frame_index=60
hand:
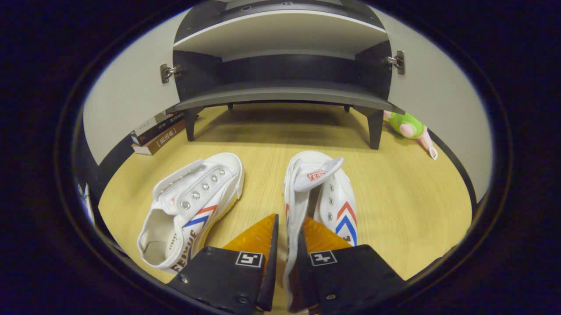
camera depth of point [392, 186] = 18.6 centimeters.
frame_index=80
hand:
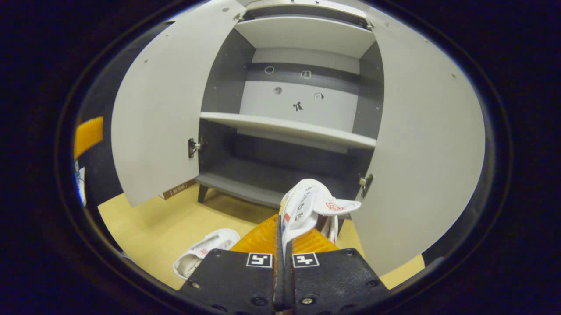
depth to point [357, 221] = 24.1 centimeters.
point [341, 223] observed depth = 33.1 centimeters.
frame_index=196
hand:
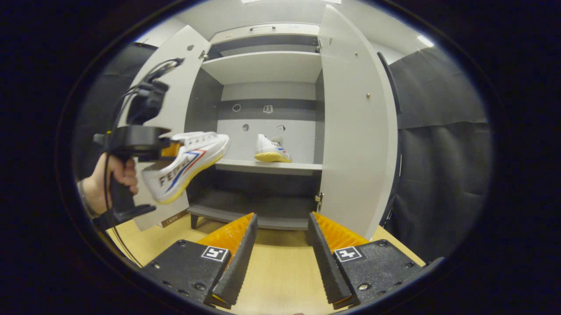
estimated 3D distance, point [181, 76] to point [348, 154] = 55.1 centimeters.
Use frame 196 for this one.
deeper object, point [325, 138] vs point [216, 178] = Point [216, 178].
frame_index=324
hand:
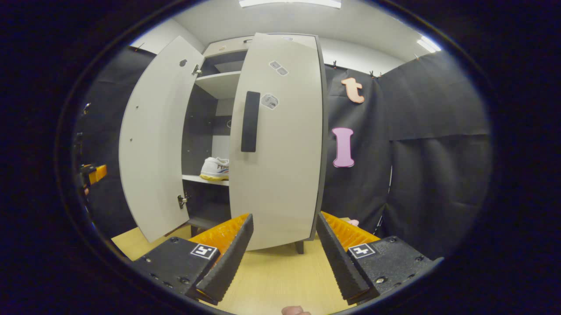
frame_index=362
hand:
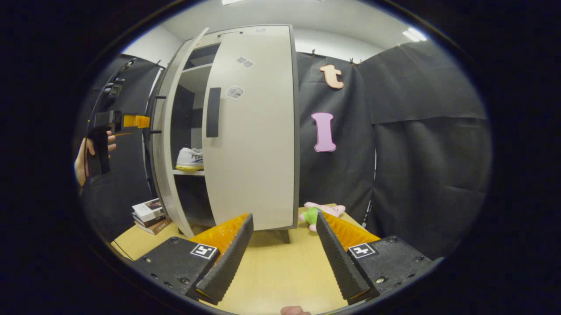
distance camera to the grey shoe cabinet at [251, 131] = 35.3 centimeters.
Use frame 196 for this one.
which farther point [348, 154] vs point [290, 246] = Point [290, 246].
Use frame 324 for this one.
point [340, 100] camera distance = 89.1 centimeters.
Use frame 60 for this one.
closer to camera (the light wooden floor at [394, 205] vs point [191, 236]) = Point [191, 236].
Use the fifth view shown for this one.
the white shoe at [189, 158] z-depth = 35.2 centimeters.
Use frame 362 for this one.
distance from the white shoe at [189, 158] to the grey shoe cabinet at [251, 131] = 20.8 centimeters.
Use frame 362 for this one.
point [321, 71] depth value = 87.2 centimeters.
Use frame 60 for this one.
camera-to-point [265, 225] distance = 12.3 centimeters.
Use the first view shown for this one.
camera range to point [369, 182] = 20.1 centimeters.
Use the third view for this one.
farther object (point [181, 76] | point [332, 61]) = Point [181, 76].
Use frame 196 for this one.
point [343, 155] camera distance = 23.9 centimeters.
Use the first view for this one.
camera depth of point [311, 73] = 37.0 centimeters.
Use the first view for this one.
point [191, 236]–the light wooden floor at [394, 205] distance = 27.6 centimeters.
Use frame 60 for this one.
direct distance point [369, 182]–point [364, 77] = 31.7 centimeters.
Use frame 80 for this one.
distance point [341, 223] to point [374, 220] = 16.6 centimeters.
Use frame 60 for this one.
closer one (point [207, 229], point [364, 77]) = Point [207, 229].
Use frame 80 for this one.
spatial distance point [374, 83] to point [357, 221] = 40.5 centimeters.
